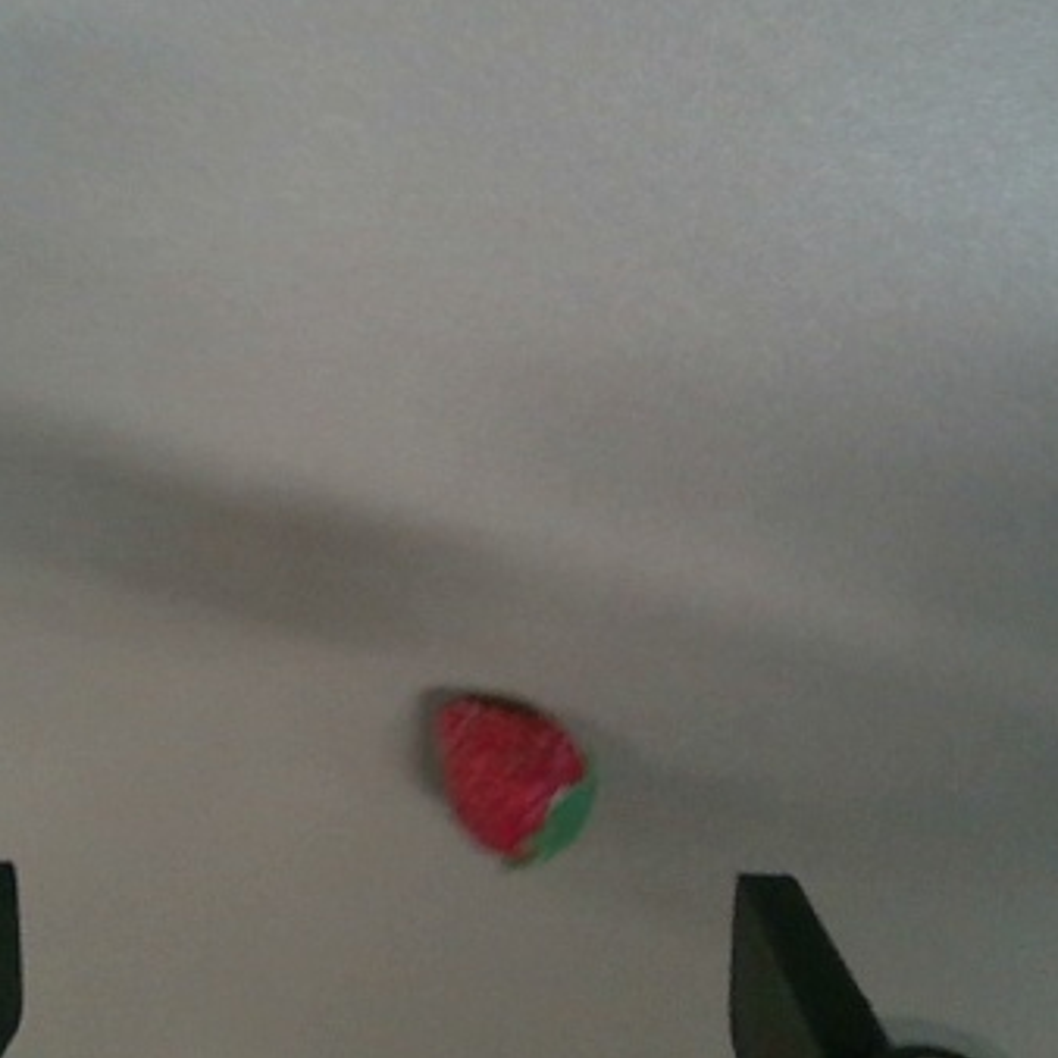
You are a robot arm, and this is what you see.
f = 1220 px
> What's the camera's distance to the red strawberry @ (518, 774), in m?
0.252
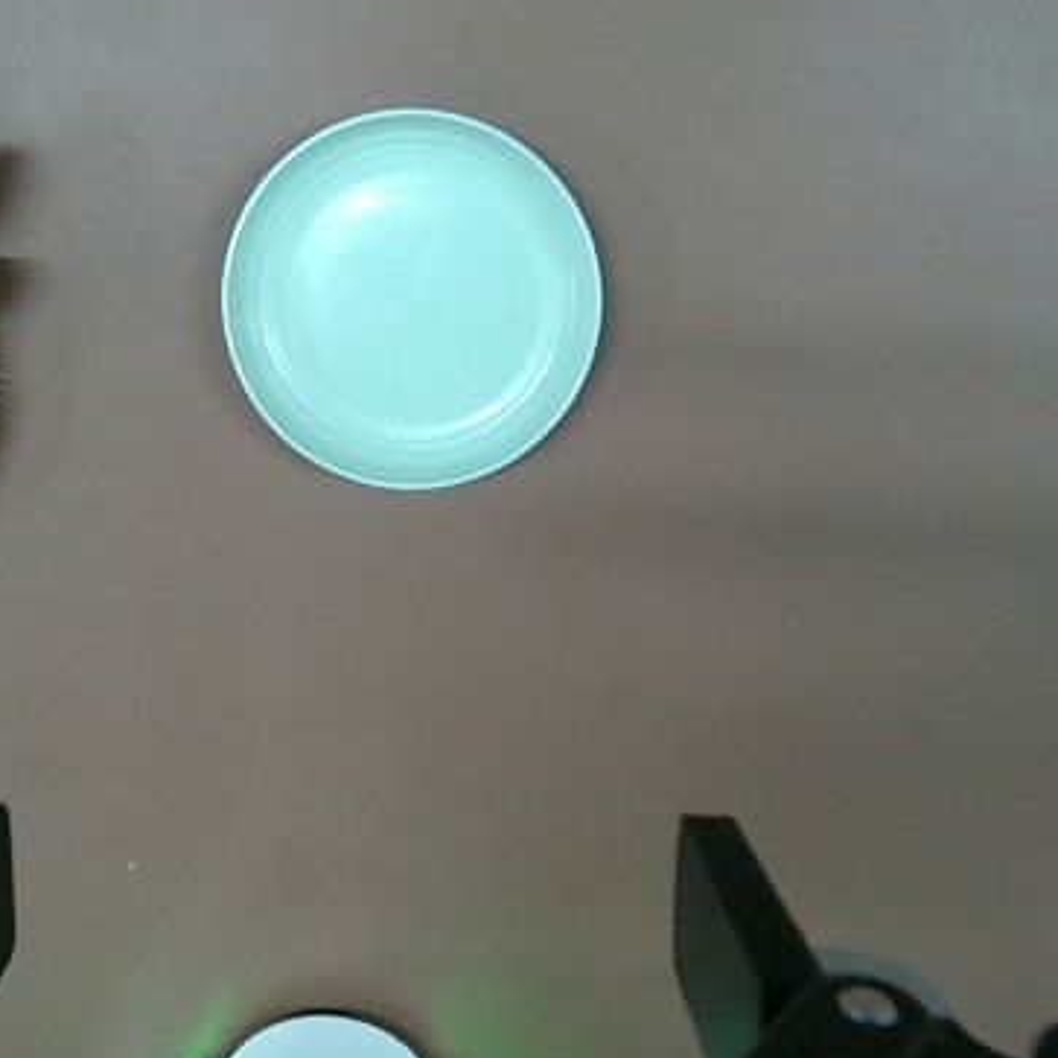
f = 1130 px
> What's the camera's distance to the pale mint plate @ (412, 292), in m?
0.609
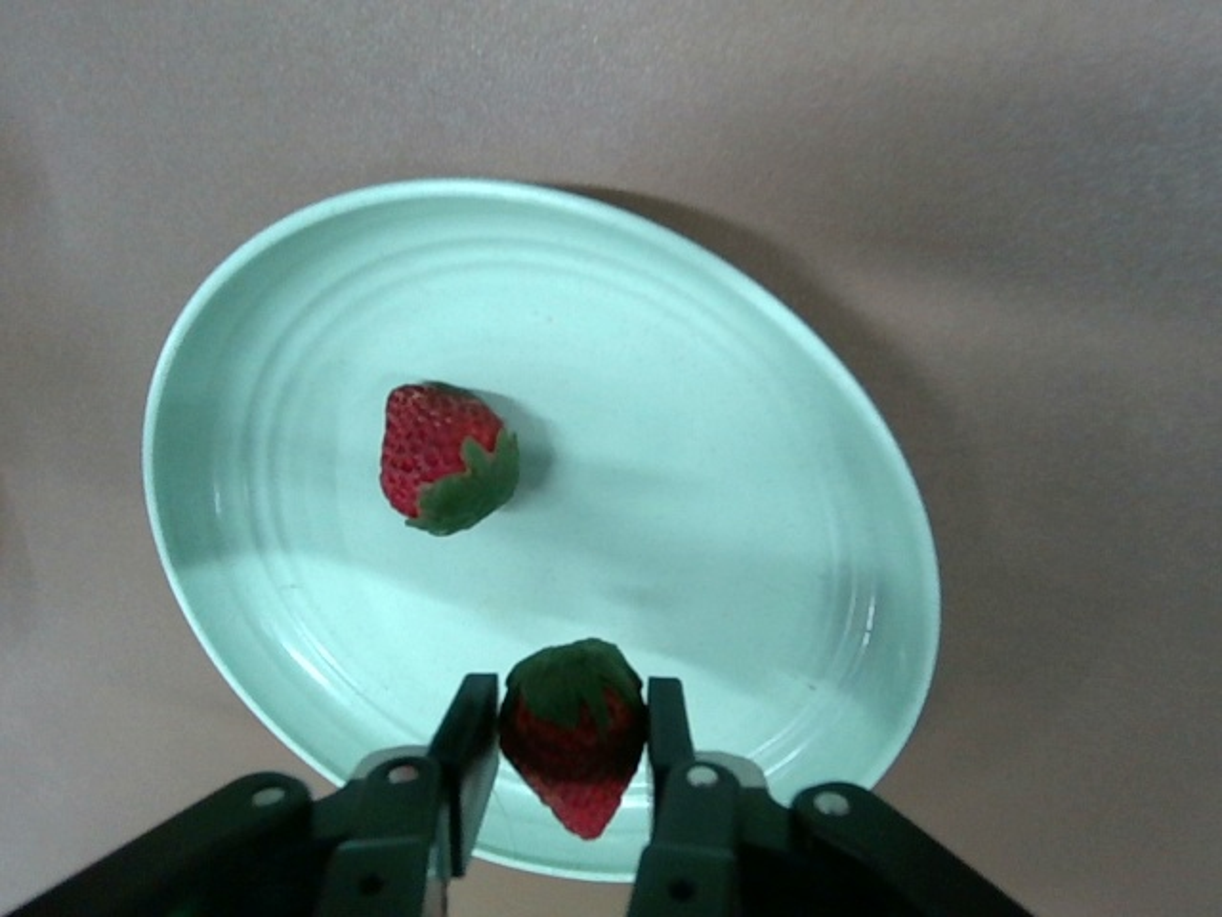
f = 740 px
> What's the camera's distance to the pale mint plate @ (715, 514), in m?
0.181
